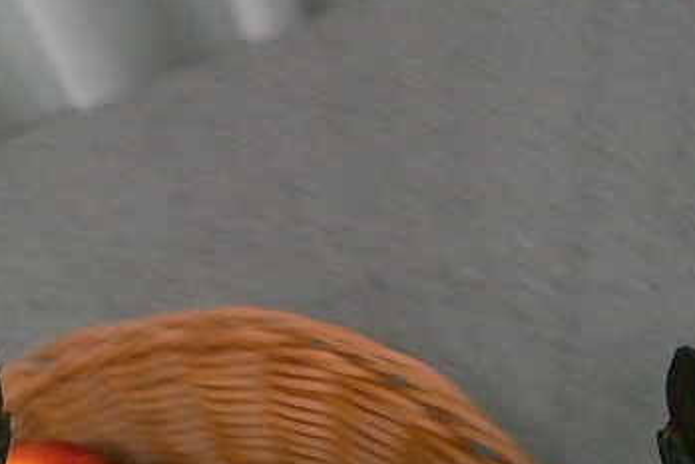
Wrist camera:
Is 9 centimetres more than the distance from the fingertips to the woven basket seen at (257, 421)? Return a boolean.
false
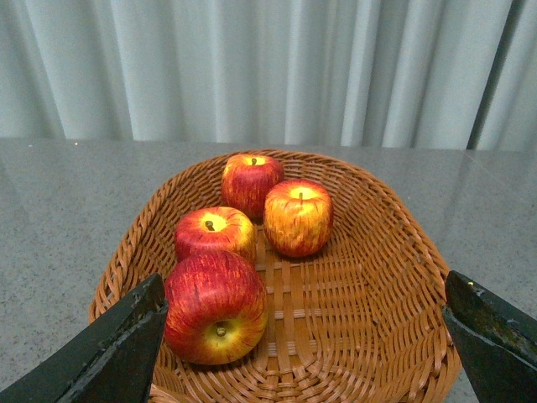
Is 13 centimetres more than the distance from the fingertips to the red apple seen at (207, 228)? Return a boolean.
false
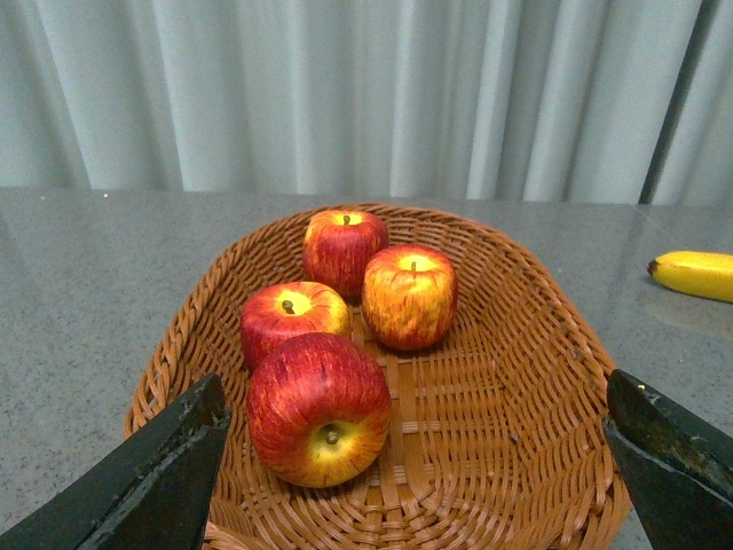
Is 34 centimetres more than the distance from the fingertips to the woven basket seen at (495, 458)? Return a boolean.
true
